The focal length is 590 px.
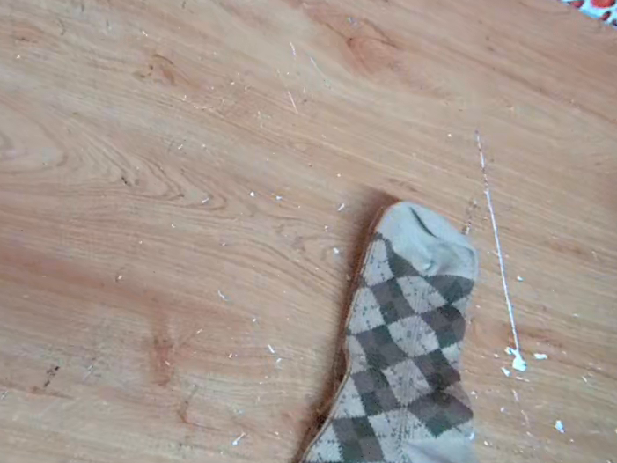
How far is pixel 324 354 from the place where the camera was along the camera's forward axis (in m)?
0.361

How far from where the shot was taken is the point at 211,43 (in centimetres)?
41.5

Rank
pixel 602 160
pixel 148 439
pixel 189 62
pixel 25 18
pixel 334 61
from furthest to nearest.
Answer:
pixel 602 160 → pixel 334 61 → pixel 189 62 → pixel 25 18 → pixel 148 439

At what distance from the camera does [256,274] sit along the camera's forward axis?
0.359 metres

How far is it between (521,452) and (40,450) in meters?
0.293

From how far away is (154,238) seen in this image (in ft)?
1.097

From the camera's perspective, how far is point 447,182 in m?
0.467

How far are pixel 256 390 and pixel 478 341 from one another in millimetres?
166

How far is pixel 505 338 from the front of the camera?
432mm

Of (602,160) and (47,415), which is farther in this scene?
(602,160)

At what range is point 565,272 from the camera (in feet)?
1.593

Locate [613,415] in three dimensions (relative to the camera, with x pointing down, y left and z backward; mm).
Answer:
(118, -199, -448)

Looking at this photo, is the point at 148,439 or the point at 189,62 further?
the point at 189,62

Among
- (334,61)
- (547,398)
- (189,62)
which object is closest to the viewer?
(189,62)

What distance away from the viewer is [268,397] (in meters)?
0.331

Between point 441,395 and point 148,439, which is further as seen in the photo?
point 441,395

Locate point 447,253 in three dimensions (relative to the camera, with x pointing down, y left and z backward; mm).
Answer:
(15, -86, -417)

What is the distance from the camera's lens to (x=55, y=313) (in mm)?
289

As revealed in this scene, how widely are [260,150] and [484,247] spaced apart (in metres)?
0.176

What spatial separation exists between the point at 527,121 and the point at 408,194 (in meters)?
0.155

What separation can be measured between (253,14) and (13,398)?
1.004 feet

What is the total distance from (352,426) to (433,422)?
5.3 centimetres

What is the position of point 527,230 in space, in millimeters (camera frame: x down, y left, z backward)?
(1, -156, -486)
